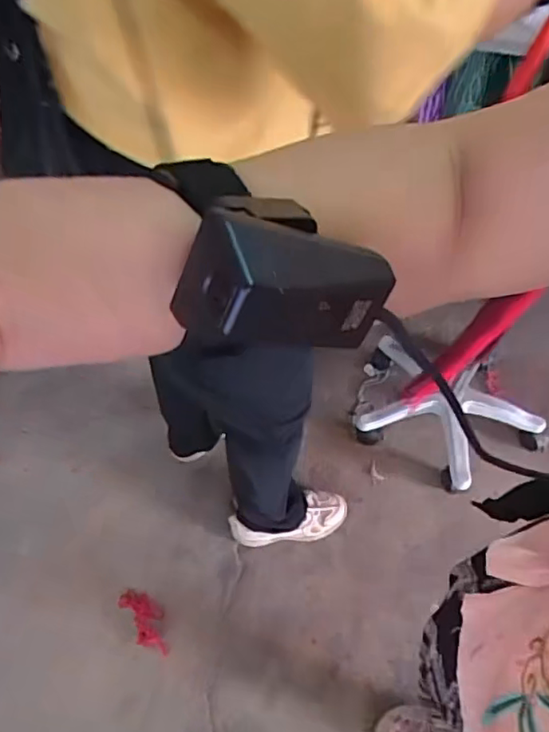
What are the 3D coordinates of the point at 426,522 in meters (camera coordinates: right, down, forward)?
(0.319, 0.338, 1.244)

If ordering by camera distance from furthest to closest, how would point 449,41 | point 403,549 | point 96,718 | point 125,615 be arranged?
point 403,549 → point 125,615 → point 96,718 → point 449,41

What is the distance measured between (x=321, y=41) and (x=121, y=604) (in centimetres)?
102.8

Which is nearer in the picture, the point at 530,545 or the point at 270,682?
the point at 530,545

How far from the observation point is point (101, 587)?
3.555 feet

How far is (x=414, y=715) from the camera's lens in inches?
39.27

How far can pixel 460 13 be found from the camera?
1.198 feet

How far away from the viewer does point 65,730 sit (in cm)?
92.8

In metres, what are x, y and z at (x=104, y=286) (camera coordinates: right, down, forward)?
(-0.052, -0.024, 0.172)

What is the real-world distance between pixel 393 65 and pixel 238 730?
3.467 ft

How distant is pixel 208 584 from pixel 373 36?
1002 millimetres

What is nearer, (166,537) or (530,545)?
(530,545)

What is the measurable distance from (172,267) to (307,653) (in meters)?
1.05

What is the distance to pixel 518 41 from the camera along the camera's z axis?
519 millimetres

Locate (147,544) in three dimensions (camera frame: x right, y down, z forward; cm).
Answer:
(-25.7, 36.0, 112.8)

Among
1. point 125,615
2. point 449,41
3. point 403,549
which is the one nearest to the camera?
point 449,41

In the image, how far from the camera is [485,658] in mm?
347

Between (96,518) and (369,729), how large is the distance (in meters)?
0.63

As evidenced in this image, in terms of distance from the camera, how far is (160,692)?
3.305ft

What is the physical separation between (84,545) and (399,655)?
0.63 m

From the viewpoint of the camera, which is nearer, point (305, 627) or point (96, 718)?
point (96, 718)

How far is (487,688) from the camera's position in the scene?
335 millimetres

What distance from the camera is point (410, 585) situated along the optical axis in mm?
1162
